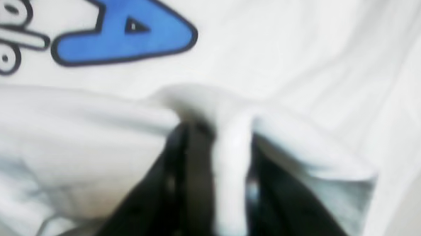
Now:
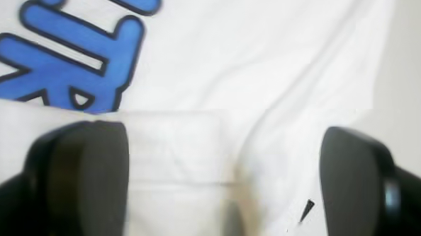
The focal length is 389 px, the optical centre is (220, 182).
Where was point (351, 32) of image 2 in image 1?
out of view
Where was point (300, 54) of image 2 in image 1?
out of view
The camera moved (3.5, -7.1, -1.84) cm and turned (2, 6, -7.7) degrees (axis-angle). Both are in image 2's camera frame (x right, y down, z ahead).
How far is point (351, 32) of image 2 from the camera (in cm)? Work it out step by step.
In image 1: out of view, so can't triangulate
Estimated depth ≈ 25.3 cm
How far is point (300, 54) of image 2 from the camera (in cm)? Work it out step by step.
In image 1: out of view, so can't triangulate
Estimated depth ≈ 25.0 cm
